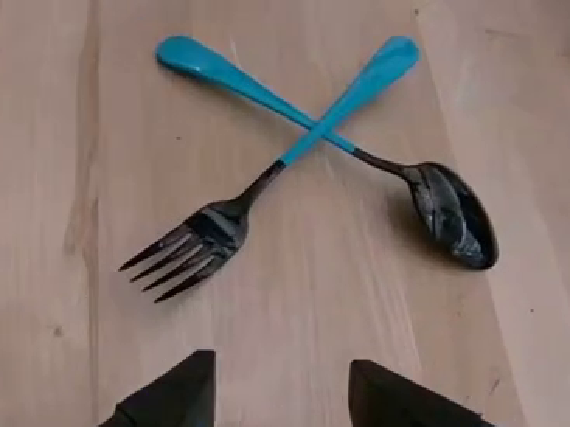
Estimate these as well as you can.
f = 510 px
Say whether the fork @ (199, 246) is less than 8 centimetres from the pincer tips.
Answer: no
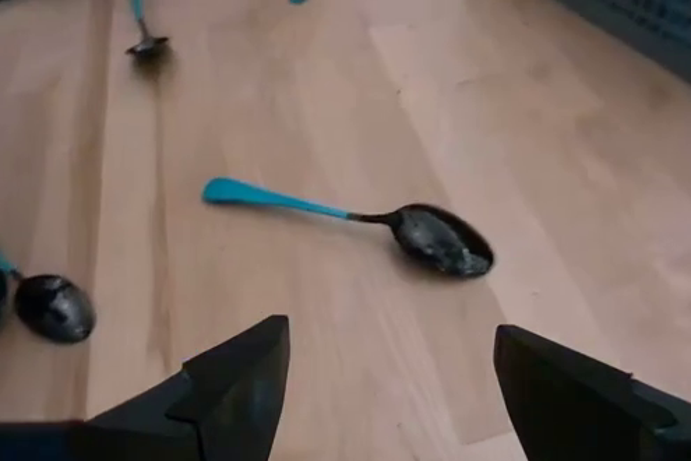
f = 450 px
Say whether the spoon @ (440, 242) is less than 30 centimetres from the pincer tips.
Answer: yes
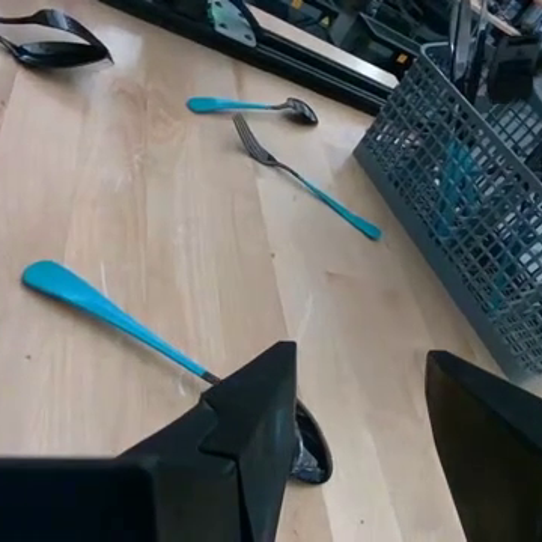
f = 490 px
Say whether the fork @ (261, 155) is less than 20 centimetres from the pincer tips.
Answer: no
